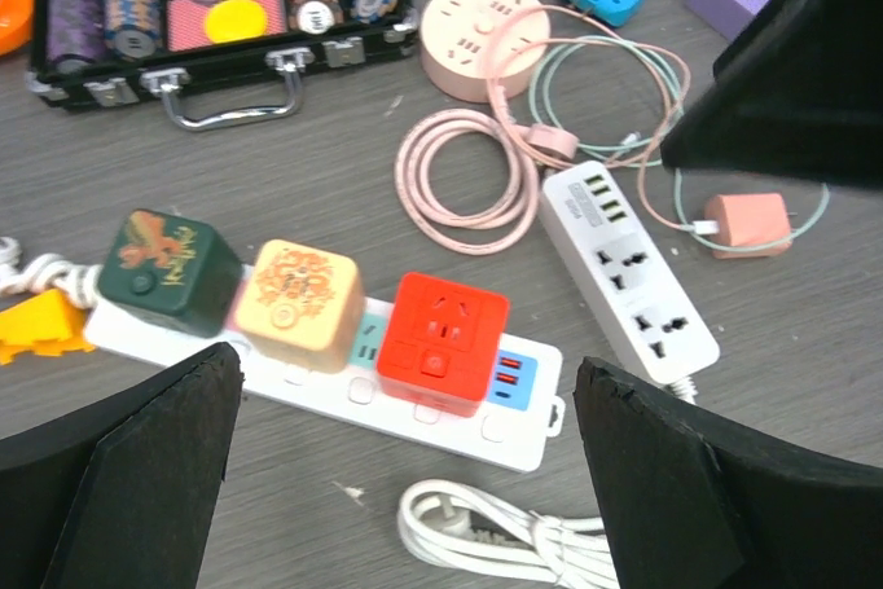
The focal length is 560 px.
<question>If someone meant to list the pastel power strip at (x=501, y=435) and the white power strip at (x=658, y=333) from right to left but mistakenly went left to right, which would they name first, the pastel power strip at (x=501, y=435) or the white power strip at (x=658, y=333)?</question>
<answer>the pastel power strip</answer>
<question>In the camera's view, shifting the gripper which way, left or right, would widen the sideways gap to the pastel power strip at (x=501, y=435)?</question>
<answer>left</answer>
<question>For a person standing where the camera is and facing the same way, which hand, left or right, is nearer to the white power strip at (x=658, y=333)?</question>
<answer>right</answer>
